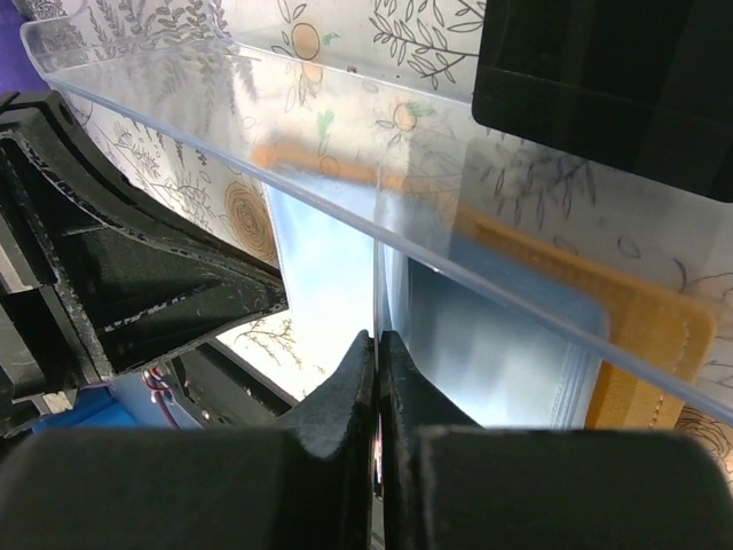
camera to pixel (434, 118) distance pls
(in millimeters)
About 135 mm.
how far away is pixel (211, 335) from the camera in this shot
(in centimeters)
About 21.4 cm.
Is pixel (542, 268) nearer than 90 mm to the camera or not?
No.
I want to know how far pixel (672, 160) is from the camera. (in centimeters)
About 8.4 cm.
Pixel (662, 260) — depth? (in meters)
About 0.109 m.
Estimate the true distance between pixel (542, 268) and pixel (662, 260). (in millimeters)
About 27 mm.
